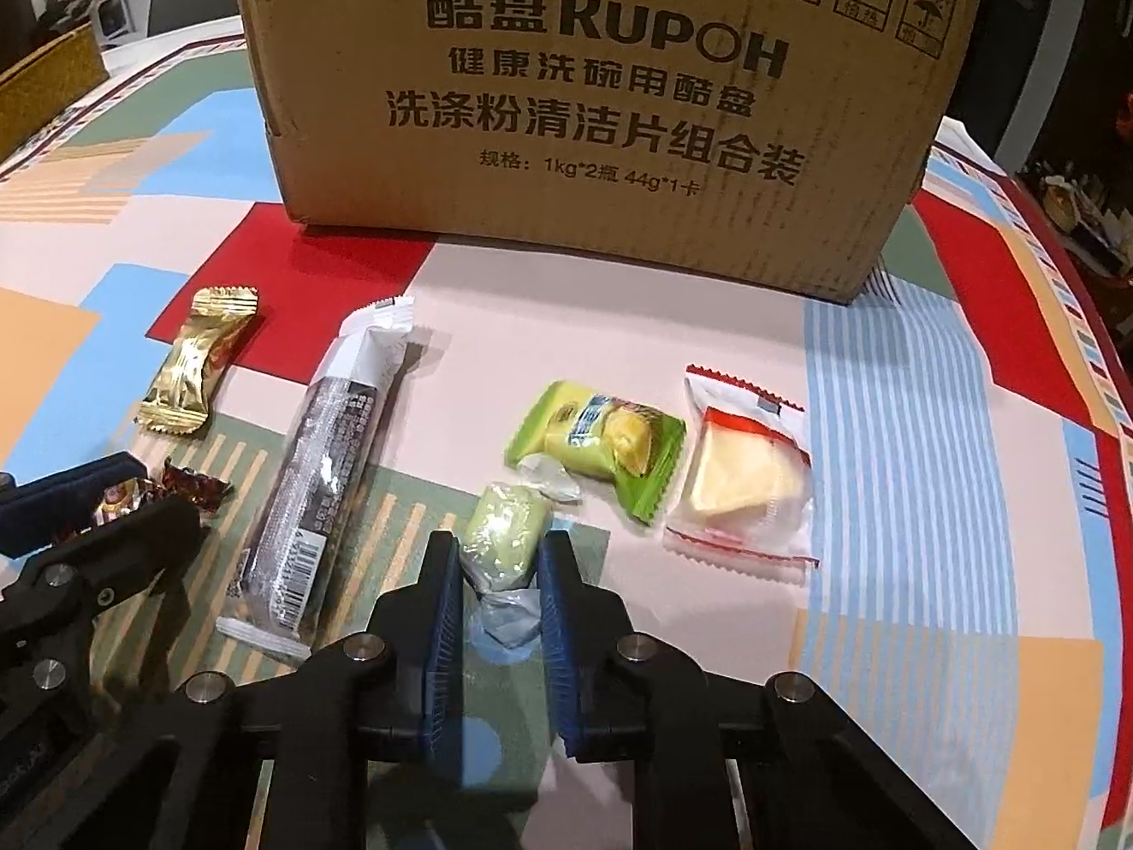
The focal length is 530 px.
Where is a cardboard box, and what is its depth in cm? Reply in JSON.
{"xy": [572, 33], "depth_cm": 12.0}
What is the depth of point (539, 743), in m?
0.10
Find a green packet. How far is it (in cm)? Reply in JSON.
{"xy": [625, 442], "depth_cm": 13.0}
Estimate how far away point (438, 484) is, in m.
0.14
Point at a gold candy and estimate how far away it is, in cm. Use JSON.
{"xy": [221, 312], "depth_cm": 16.8}
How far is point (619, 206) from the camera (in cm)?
16.6
